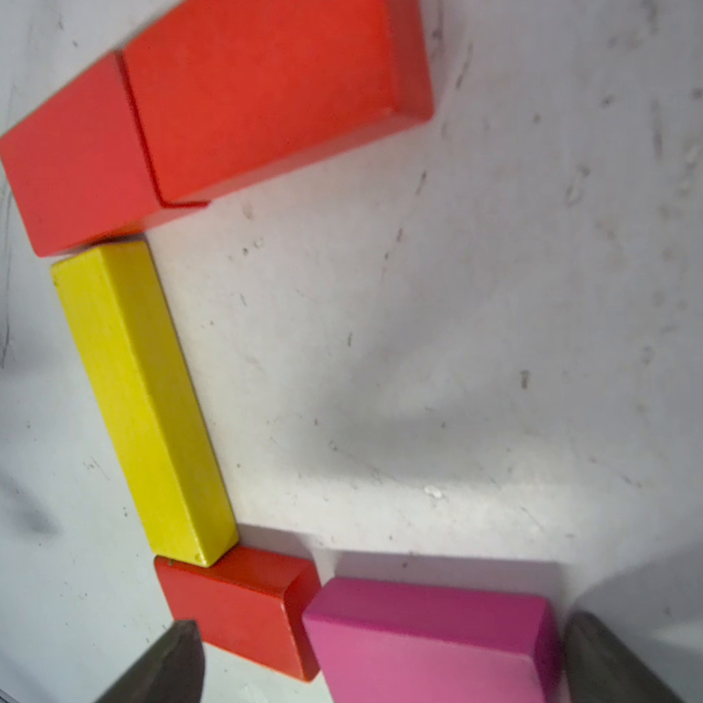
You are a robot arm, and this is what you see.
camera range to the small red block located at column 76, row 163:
10.8 cm
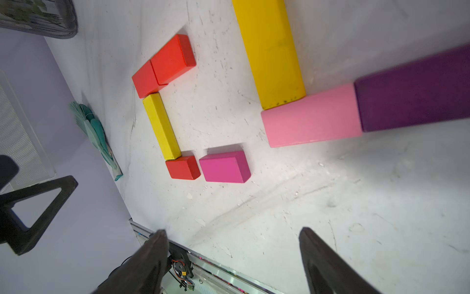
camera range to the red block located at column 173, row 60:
17.2 cm
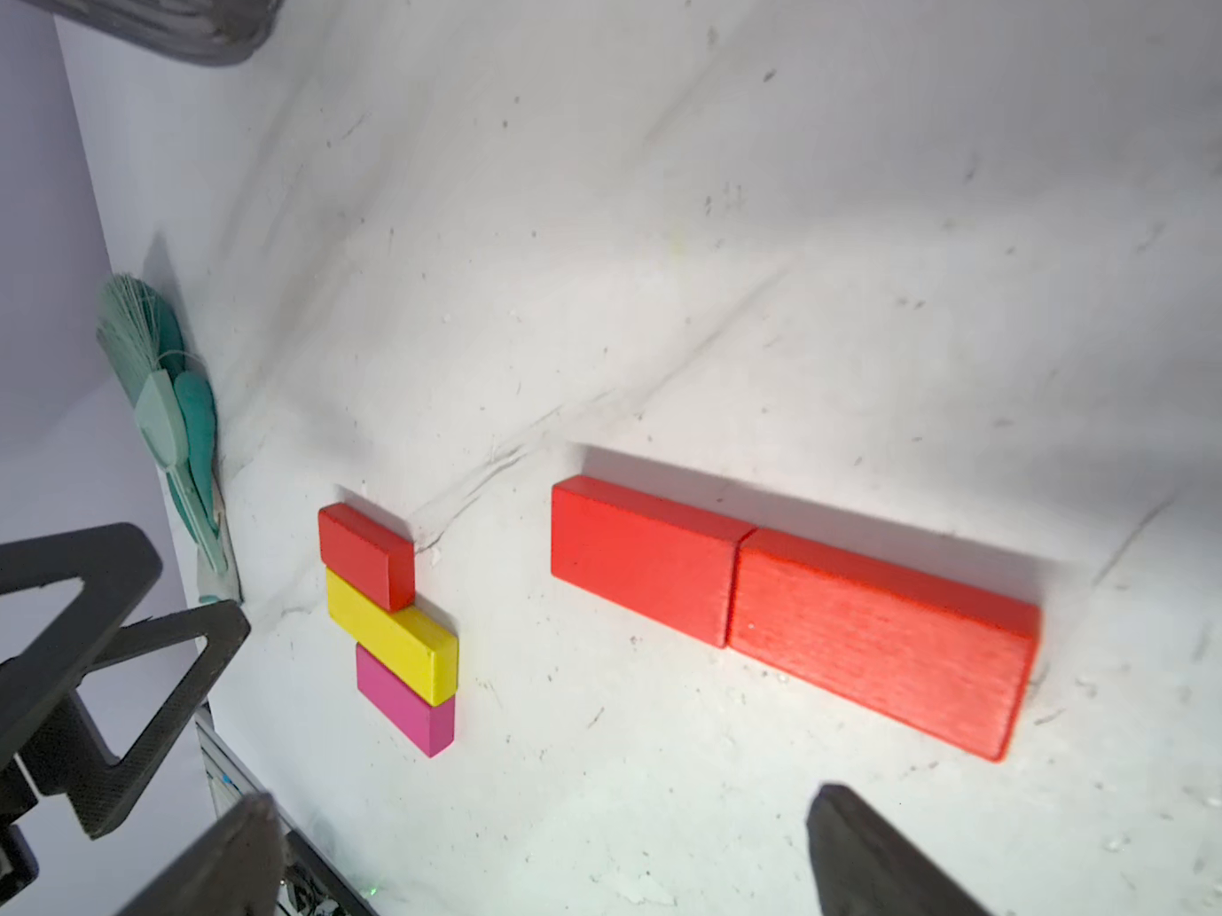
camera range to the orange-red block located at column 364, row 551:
27.6 cm
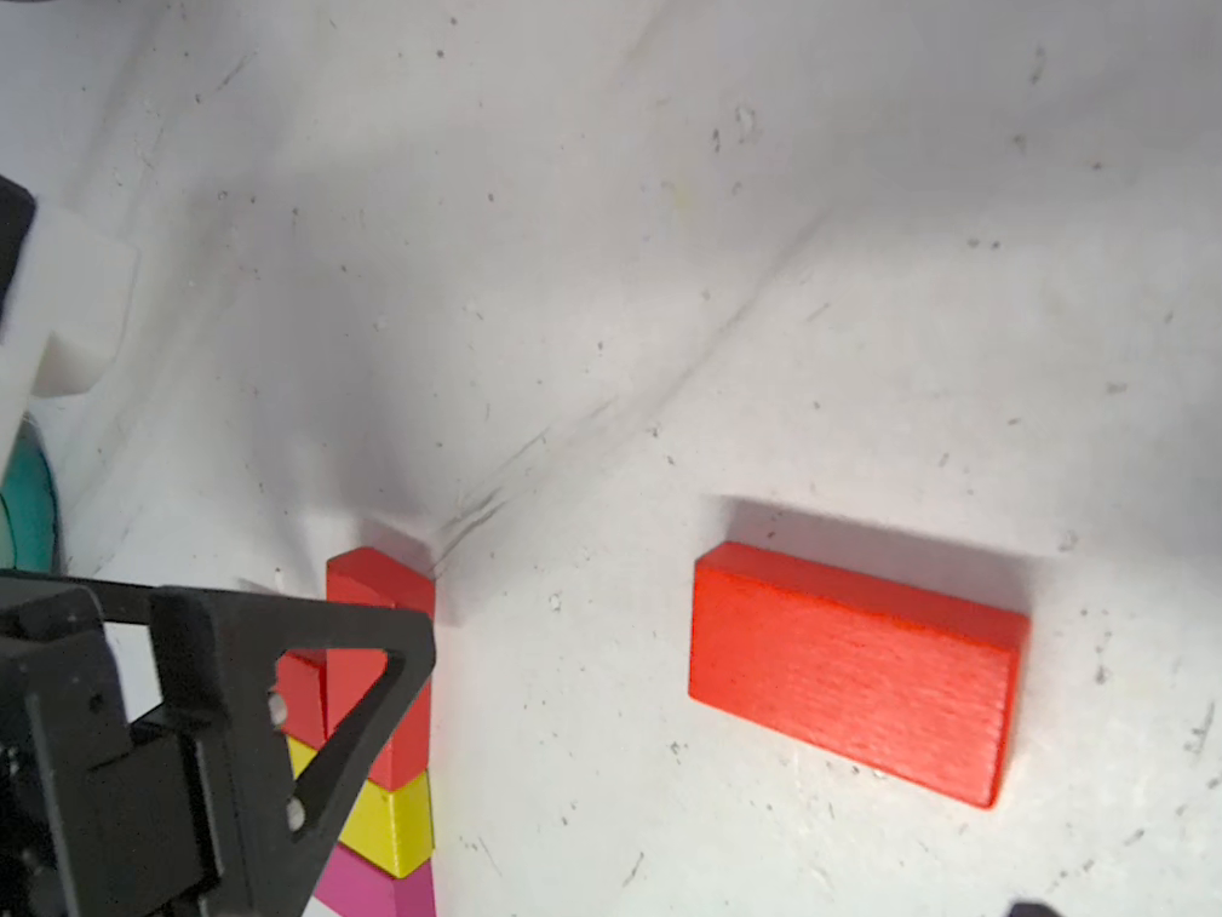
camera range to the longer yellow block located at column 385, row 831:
24.5 cm
